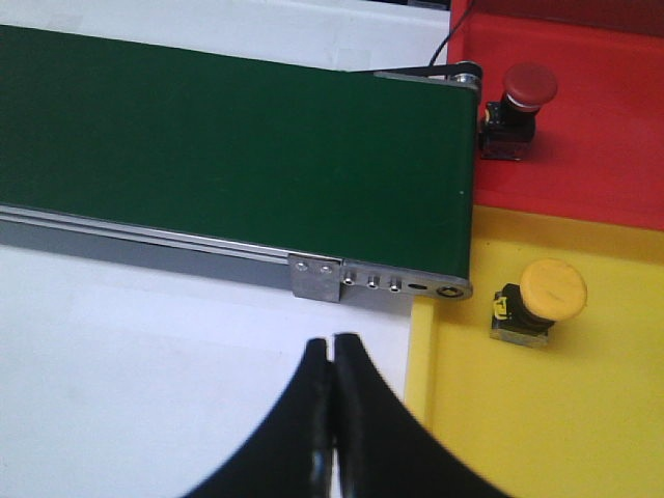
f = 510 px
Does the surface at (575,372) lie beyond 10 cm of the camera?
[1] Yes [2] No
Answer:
1
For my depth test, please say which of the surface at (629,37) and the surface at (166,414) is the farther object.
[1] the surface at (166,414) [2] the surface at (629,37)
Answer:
2
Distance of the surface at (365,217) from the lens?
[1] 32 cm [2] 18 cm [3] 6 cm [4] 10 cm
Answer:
1
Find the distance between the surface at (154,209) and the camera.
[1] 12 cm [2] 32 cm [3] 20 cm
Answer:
2
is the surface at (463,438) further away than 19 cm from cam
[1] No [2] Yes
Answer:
2
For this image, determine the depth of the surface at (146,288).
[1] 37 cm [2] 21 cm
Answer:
1
